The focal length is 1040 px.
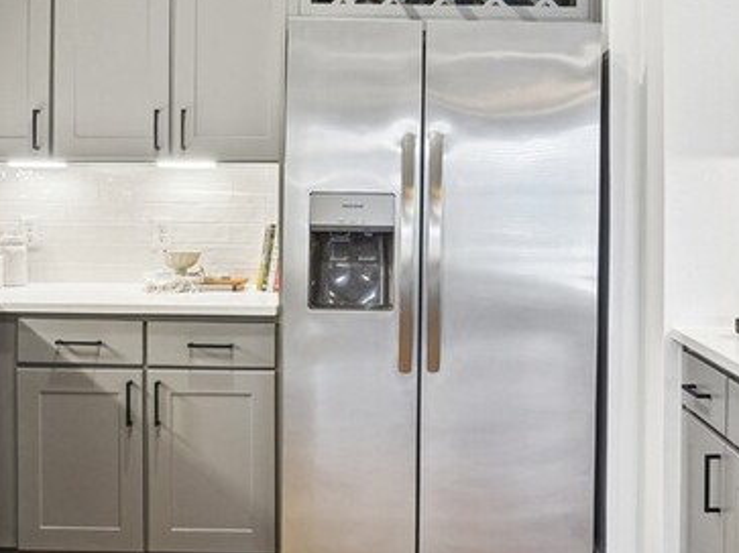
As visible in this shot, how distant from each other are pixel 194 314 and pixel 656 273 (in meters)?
1.46

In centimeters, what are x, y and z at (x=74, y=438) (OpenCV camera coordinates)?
(-93, 51, 352)

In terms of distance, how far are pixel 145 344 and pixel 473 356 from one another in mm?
1081

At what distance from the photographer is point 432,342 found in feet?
10.1

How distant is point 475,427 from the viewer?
311 cm

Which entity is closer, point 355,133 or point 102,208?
point 355,133

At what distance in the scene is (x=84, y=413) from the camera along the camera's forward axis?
3509 millimetres

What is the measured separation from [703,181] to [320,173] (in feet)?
3.60

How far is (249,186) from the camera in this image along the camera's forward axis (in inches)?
157

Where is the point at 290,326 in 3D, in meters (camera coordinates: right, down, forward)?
(-0.23, 0.14, 3.14)

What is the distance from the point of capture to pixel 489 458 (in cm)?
311

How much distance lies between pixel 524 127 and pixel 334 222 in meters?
0.62

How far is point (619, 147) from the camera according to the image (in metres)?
3.10

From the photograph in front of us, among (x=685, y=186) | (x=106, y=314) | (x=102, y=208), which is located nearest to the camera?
(x=685, y=186)

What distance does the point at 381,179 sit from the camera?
3.05 meters

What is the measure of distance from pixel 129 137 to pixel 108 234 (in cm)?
49

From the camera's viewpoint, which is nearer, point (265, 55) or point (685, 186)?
point (685, 186)

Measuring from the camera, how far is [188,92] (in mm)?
3691

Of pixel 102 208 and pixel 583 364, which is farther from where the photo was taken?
pixel 102 208

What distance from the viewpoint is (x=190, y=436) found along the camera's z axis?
3466 mm

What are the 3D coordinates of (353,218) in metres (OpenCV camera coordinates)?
(-0.04, -0.17, 3.07)

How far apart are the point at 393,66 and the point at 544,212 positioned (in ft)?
2.02

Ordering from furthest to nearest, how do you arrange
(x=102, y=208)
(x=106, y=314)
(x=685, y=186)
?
(x=102, y=208) > (x=106, y=314) > (x=685, y=186)
